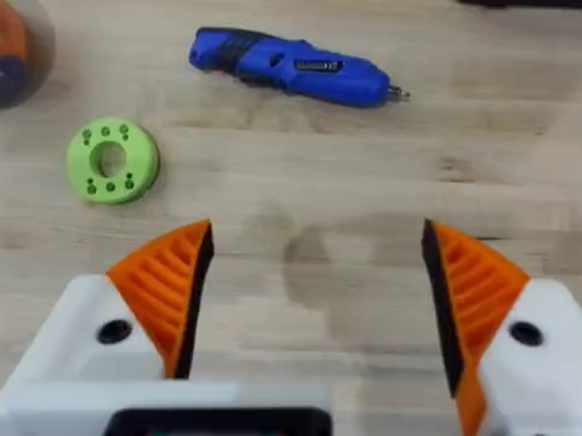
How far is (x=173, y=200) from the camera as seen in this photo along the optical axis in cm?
47.7

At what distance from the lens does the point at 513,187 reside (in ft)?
1.505

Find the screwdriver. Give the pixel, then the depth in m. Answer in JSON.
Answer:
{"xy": [291, 67], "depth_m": 0.437}

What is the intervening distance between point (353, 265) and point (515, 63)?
282 millimetres

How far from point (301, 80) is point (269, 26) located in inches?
3.57

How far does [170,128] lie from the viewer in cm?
48.2

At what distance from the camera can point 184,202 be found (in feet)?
1.562

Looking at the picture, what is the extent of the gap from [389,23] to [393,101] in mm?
87

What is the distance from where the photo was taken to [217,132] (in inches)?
18.85

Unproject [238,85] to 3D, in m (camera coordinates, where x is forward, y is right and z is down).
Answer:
(0.481, -0.057, -0.144)

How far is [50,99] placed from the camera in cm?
49.0

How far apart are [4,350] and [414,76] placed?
0.519m

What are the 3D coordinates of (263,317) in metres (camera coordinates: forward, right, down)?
(0.465, -0.028, 0.104)

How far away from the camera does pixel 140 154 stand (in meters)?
0.460

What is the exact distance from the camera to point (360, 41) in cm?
47.6
